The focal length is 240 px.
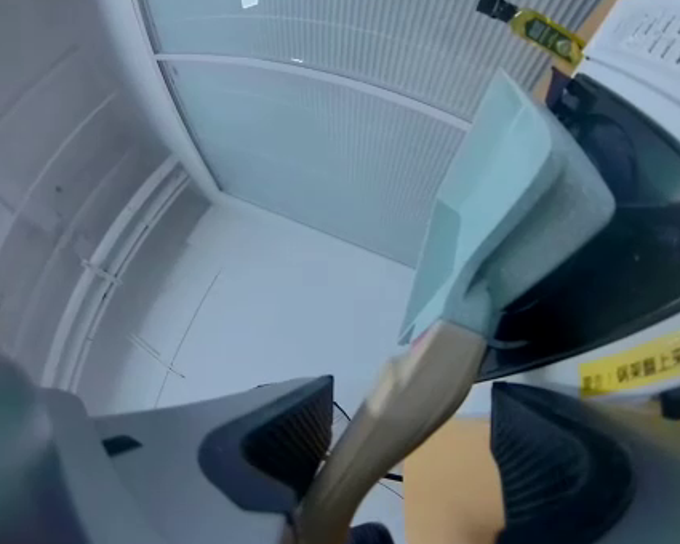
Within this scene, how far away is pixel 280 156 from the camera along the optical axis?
121.4 centimetres

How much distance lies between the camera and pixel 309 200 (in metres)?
1.47

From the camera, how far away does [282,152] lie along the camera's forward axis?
119.1cm

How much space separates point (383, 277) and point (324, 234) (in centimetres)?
55.0

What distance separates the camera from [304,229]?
191.6cm

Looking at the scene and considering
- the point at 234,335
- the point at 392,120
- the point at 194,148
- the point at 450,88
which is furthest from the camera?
the point at 234,335

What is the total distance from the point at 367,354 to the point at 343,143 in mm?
1268

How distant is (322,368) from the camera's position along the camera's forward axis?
1.60m

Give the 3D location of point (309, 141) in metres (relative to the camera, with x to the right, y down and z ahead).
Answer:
(-0.158, -0.583, 1.032)

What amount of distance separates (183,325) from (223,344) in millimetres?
401

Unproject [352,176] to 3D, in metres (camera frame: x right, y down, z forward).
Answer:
(0.049, -0.454, 1.112)

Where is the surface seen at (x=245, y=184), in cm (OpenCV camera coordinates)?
(-68.1, -59.6, 166.1)

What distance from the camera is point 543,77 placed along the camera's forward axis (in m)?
0.37

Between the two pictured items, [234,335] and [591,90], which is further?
[234,335]

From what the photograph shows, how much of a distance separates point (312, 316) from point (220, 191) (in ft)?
4.10

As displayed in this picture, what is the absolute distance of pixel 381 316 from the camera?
1.62 metres

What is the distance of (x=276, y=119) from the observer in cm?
100.0

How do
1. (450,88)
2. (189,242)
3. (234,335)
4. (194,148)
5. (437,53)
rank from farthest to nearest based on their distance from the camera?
1. (189,242)
2. (234,335)
3. (194,148)
4. (450,88)
5. (437,53)

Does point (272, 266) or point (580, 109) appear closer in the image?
point (580, 109)

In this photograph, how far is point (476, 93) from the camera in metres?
0.53

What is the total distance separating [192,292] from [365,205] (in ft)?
5.16

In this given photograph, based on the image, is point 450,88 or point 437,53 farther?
point 450,88

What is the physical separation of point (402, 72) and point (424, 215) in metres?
0.66
